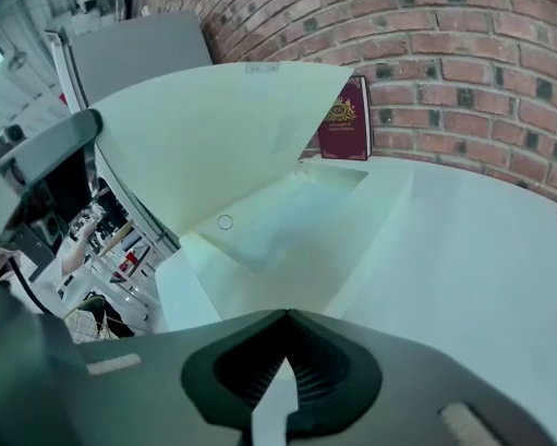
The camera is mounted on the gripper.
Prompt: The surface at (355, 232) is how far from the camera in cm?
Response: About 14.7 cm

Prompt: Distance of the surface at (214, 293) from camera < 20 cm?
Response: Yes

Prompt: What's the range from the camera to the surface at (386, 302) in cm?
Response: About 13.7 cm

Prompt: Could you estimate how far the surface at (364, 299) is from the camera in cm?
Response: About 14.8 cm

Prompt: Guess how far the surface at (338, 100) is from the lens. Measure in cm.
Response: About 34.9 cm

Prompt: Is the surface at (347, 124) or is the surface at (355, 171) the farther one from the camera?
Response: The surface at (347, 124)

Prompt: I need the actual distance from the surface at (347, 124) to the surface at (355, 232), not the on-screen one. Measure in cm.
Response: About 36.6 cm

